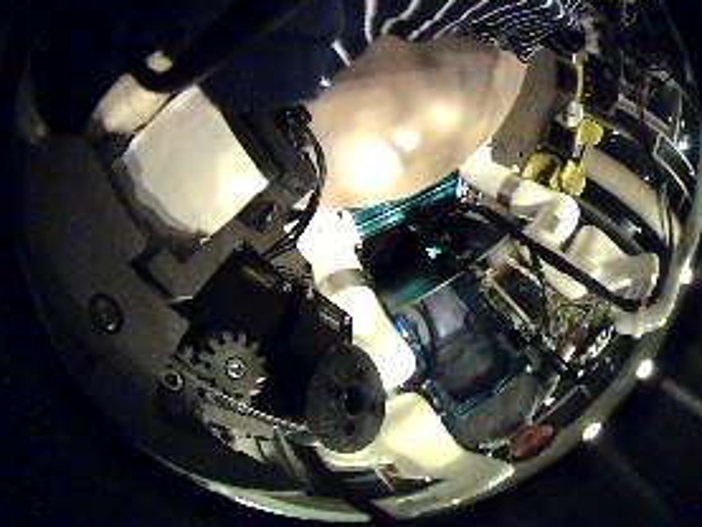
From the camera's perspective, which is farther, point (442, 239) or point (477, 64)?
point (442, 239)

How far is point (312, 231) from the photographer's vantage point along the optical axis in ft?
1.340

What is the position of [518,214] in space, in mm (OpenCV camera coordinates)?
(400, -74, 361)

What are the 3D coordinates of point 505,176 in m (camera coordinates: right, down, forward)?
(0.383, -0.172, 0.353)

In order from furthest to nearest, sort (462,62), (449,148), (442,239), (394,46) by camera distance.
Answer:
1. (442,239)
2. (449,148)
3. (462,62)
4. (394,46)

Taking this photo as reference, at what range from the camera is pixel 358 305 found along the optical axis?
32.1 centimetres

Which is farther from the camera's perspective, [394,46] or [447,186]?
[447,186]

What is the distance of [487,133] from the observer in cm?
29.9

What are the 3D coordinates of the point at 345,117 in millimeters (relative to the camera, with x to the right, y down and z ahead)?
(-9, -191, 206)

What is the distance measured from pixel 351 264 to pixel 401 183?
0.178 metres

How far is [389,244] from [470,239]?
0.741ft

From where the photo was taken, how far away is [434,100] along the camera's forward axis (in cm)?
21.4

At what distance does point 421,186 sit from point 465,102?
18.9cm

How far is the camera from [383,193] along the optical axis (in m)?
0.333

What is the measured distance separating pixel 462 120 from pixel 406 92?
150mm

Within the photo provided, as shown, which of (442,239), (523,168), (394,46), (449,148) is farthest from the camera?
(523,168)

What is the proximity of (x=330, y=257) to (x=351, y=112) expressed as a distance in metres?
0.254

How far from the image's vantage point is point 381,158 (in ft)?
0.898

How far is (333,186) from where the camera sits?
0.288 m

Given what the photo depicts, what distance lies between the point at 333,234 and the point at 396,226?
197mm

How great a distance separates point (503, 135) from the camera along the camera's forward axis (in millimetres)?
1213

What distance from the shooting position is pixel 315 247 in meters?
0.398

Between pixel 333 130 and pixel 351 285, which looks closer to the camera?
pixel 333 130
